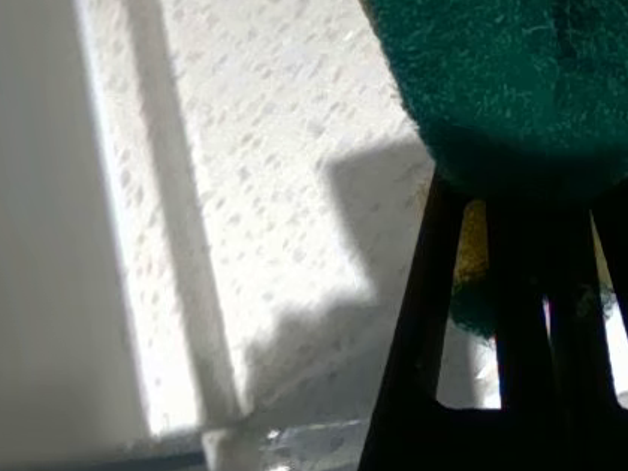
what depth is point 77,94 at
A) 294 mm
B) 1038 mm
C) 553 mm
D) 1948 mm
A
What's the front-to-back distance from point 82,239 to point 305,106, relative to the camera?
A) 29 mm
B) 59 mm
C) 21 mm
D) 41 mm
B
Are the camera and point 169,266 separated by more than 700 mm?
A) Yes
B) No
B
Need depth of point 257,99 from the camera.
A) 484 mm
B) 985 mm
C) 339 mm
D) 691 mm
C
For this image, determine the depth of point 24,132.
A) 130 mm
B) 260 mm
B
If I'm looking through this camera, how far away is point 305,147?
A) 333 mm
B) 503 mm
A
